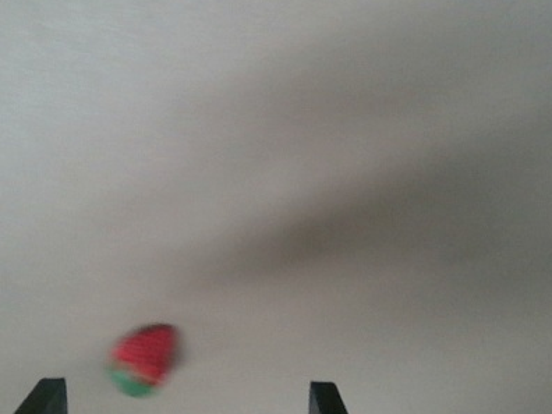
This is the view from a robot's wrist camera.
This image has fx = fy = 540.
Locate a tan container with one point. No tan container in this image
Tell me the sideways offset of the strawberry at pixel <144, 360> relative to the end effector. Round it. 3 cm left
